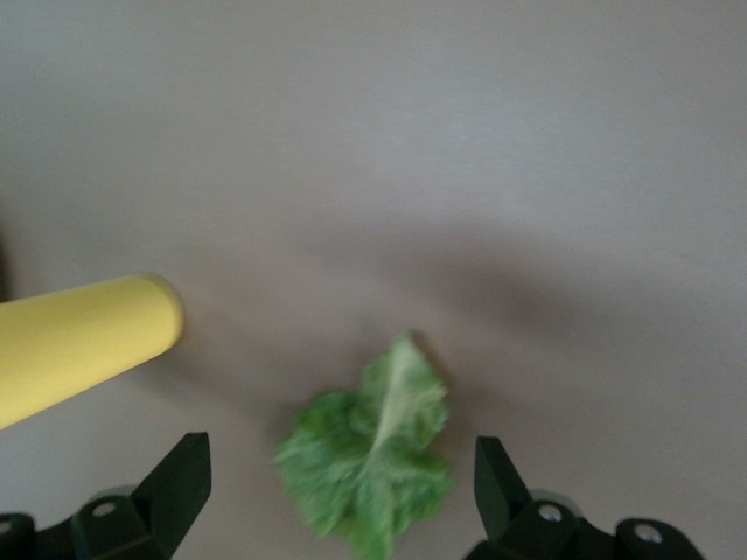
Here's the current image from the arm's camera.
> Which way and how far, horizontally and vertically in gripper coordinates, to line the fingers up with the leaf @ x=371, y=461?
0.009 metres to the right and 0.073 metres down
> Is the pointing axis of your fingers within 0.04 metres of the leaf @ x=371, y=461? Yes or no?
no
